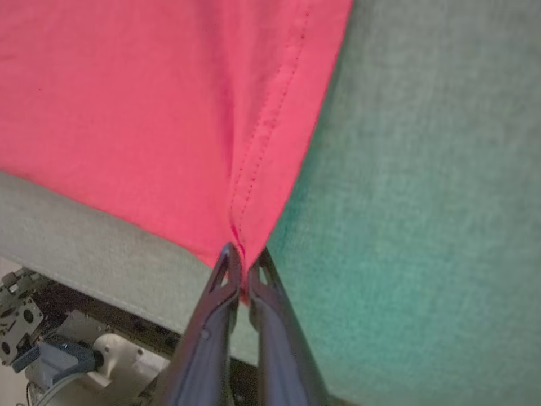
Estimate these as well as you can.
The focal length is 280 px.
camera-to-point at (58, 114) distance:
171 mm
the point at (58, 114)–the point at (56, 57) distance:
35 mm
the point at (39, 248) camera distance:
199 mm
